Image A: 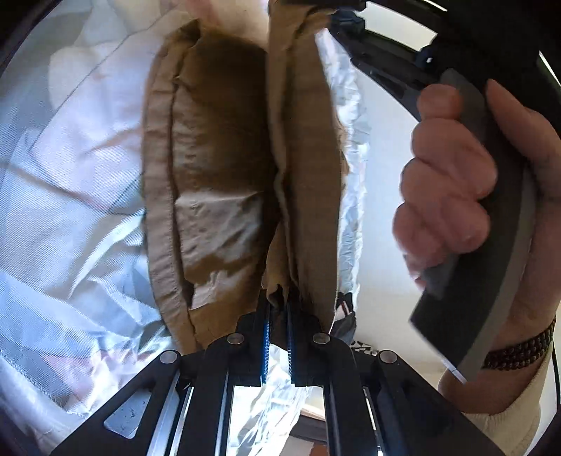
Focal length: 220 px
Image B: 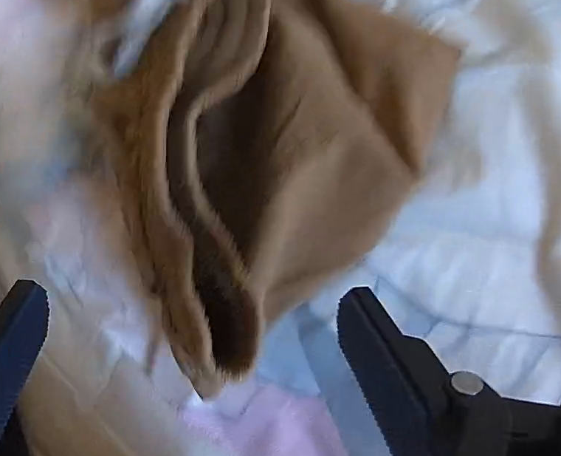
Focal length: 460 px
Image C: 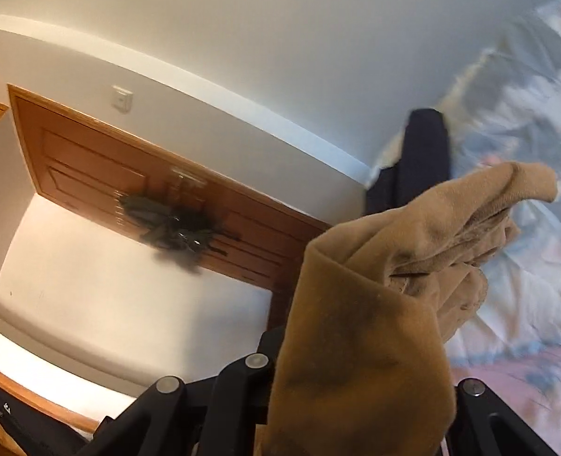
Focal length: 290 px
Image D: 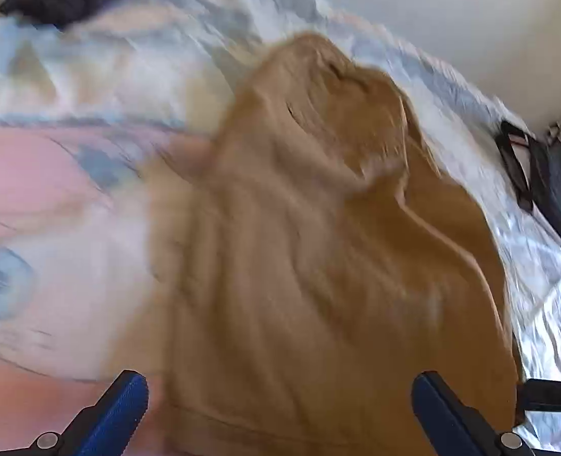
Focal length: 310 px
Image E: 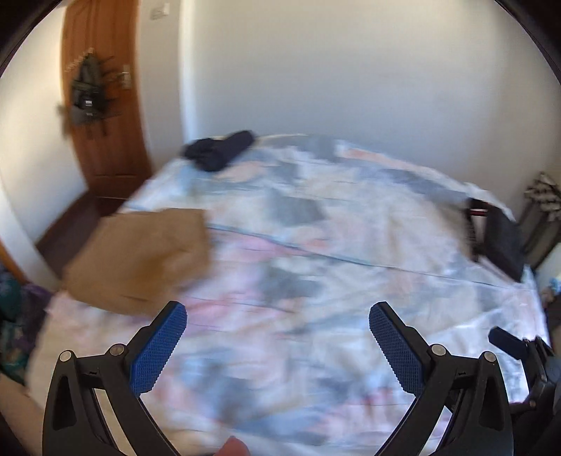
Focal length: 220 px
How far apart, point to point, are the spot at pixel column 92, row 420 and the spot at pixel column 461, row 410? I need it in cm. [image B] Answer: 27.0 cm
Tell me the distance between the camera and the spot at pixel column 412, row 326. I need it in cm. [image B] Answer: 21.1 cm
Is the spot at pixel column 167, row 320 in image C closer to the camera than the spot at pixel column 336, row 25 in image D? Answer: no
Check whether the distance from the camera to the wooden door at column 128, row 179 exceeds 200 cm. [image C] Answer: no
